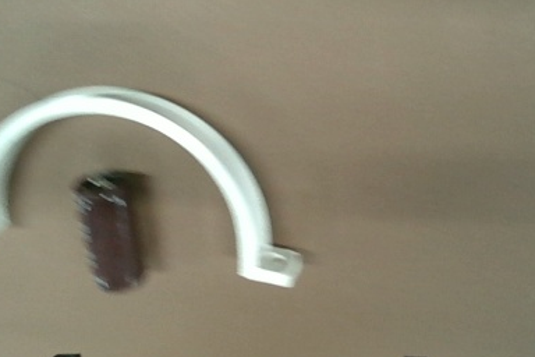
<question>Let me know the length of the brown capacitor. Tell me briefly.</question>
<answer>It's about 6.4 cm long.</answer>
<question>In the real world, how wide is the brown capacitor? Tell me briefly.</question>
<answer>I'd put it at 2.7 cm.</answer>
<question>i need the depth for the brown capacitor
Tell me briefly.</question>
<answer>28.3 cm or so.</answer>
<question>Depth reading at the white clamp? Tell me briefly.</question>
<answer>26.5 cm or so.</answer>
